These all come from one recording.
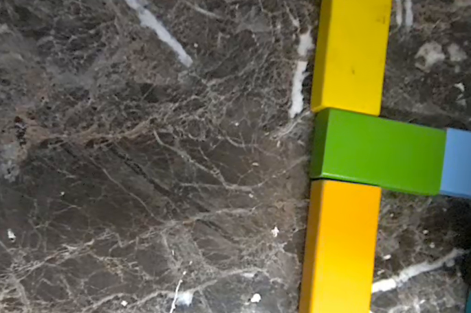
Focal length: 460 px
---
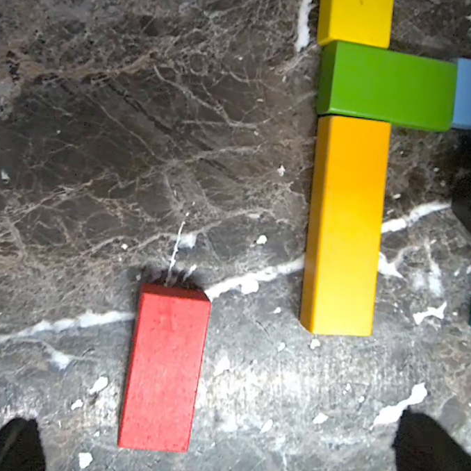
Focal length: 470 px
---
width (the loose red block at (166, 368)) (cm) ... 3
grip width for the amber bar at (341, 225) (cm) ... 3
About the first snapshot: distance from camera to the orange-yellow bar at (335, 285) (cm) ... 21
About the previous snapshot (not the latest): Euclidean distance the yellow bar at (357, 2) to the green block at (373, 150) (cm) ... 6
